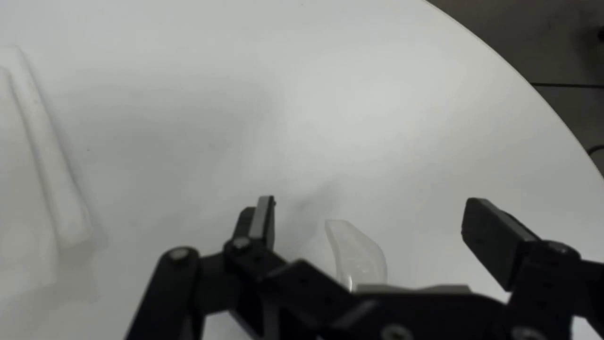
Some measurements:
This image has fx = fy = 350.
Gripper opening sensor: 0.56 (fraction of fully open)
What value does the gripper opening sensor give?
0.56 of fully open
Quick one: depth of point column 530, row 23? Answer in a sentence.
From the viewpoint of this photo, point column 530, row 23 is 1193mm away.
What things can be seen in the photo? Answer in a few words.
Black gripper, white table, folded white cloth, clear object
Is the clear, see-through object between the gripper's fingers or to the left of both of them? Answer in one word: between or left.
between
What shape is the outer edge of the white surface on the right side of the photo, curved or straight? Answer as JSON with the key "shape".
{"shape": "curved"}
The spot located at column 362, row 259 — depth? Answer in a sentence.
The spot located at column 362, row 259 has a depth from the camera of 273mm.
